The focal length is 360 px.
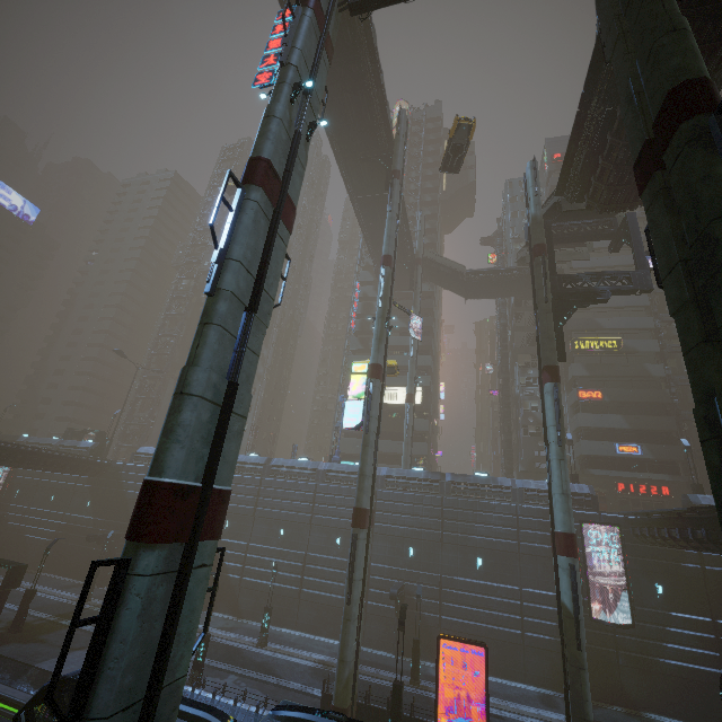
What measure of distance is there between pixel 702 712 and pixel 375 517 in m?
24.0

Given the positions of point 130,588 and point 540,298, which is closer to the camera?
point 130,588

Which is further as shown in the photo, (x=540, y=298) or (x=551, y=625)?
(x=551, y=625)

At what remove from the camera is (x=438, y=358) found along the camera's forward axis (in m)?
61.6

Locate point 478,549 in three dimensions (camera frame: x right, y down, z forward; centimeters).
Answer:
(966, 1548, 2958)

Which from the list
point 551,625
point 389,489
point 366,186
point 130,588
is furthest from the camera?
point 366,186

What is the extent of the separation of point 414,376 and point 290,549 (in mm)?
21210

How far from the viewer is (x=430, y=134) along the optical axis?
67.0 m

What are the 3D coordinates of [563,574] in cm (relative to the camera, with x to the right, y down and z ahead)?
(977, 1032, 1742)

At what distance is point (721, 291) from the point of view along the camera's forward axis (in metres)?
6.29

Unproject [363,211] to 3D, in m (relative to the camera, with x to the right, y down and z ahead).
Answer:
(0.32, -16.95, 40.94)

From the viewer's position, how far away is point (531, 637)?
26406 mm

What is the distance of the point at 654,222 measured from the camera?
843 cm

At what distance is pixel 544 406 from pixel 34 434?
8525 cm

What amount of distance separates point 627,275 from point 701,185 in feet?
65.9

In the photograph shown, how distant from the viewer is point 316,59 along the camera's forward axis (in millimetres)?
13680

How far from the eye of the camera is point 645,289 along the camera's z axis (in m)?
22.8

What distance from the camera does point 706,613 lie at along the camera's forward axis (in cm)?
2472

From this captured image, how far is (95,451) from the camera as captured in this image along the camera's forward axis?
44906mm

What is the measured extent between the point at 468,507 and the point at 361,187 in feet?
108

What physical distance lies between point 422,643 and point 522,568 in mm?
9793

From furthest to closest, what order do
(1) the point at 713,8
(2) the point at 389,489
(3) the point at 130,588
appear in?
(2) the point at 389,489
(1) the point at 713,8
(3) the point at 130,588

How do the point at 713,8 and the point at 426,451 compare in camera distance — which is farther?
the point at 426,451
